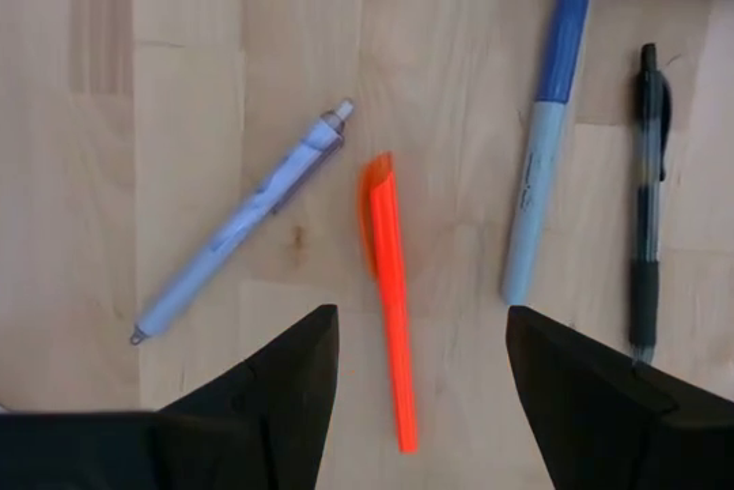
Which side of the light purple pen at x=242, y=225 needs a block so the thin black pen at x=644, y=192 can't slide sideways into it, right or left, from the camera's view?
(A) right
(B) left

A

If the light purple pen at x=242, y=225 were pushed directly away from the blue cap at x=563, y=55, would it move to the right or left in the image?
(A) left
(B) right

A

